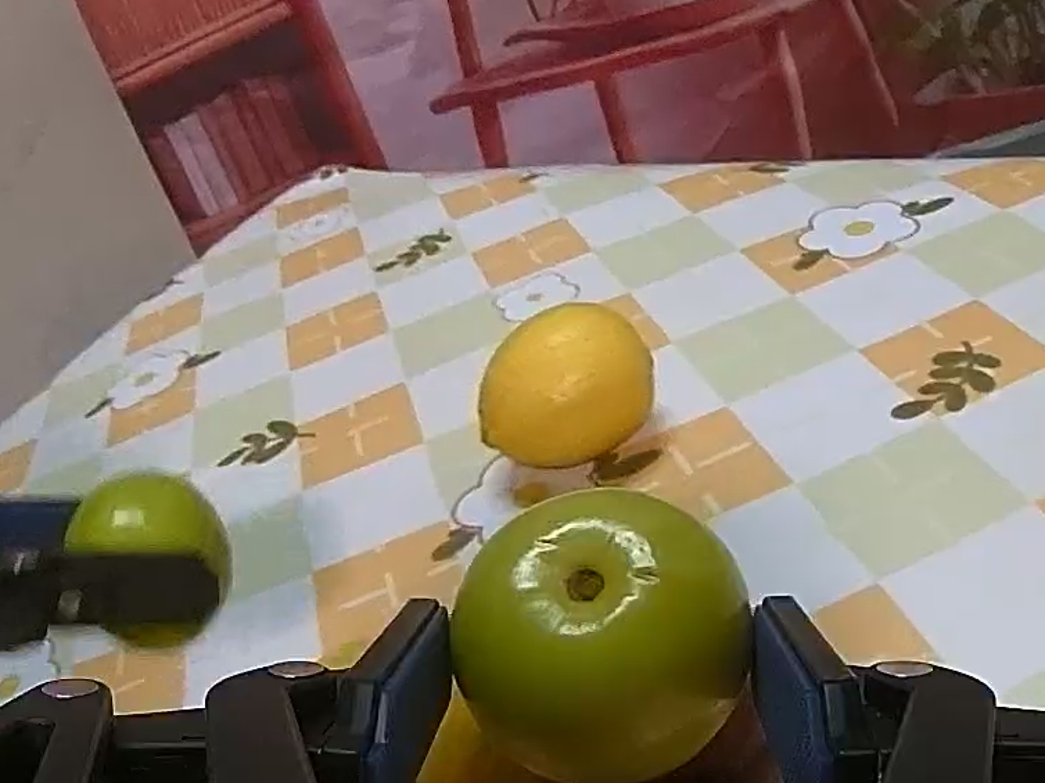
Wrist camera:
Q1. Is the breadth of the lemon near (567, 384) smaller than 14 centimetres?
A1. yes

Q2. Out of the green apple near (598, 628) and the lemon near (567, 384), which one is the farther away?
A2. When the green apple near (598, 628) and the lemon near (567, 384) are compared by camera distance, the farther is the lemon.

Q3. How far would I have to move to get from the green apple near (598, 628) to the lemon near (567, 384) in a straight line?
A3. The vector from the green apple near (598, 628) to the lemon near (567, 384) has a length of 9 inches.

